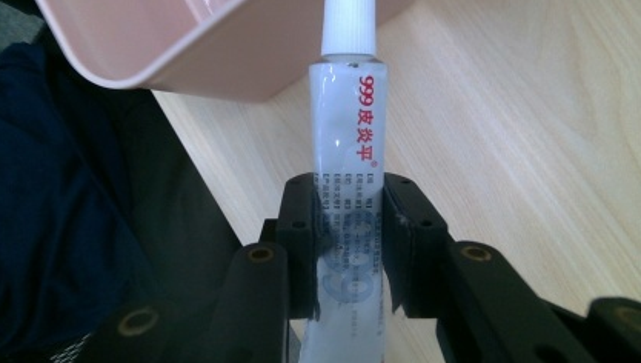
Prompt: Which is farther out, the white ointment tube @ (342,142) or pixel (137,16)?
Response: pixel (137,16)

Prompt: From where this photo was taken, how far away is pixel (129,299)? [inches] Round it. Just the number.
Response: 14

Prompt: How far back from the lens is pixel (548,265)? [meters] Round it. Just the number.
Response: 0.21

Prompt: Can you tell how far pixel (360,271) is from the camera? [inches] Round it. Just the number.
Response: 3

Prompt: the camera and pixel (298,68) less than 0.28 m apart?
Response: yes

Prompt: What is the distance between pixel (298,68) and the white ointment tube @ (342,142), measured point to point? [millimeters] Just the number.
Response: 146

